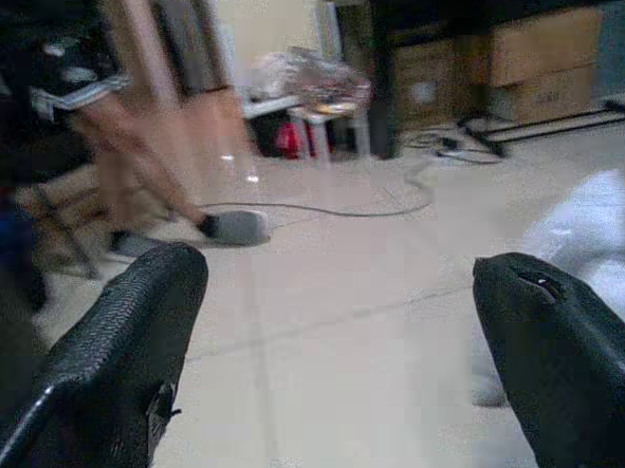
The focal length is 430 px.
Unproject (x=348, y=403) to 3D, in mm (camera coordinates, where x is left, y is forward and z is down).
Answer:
(-72, 862, 338)

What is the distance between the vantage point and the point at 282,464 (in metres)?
0.78

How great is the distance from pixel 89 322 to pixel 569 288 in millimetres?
78

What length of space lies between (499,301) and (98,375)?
76mm

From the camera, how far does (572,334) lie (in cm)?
6.9

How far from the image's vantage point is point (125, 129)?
1.19 m

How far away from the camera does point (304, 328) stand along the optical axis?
3.459 ft

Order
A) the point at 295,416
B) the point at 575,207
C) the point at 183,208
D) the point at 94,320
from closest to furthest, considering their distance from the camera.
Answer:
the point at 94,320, the point at 575,207, the point at 295,416, the point at 183,208

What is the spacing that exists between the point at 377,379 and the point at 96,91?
1.02m

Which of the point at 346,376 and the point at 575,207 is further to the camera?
the point at 346,376

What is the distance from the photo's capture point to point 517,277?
0.08 m

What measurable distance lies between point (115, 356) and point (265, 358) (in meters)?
0.97

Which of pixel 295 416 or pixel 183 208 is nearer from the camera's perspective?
pixel 295 416

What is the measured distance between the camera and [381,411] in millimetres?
836

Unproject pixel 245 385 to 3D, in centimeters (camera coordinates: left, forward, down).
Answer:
(14.5, 93.5, 32.9)

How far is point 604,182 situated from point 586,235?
6.78 inches

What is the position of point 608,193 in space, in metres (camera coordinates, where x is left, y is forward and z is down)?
(-0.461, 0.678, -0.063)

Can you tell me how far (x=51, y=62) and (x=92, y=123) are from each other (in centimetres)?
17.1

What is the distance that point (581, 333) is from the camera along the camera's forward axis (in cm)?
6.7

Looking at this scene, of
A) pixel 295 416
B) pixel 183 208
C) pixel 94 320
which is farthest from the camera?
pixel 183 208

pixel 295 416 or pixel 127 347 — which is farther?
pixel 295 416

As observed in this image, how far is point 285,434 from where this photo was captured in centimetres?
82.7

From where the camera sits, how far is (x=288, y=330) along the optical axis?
1.05 metres
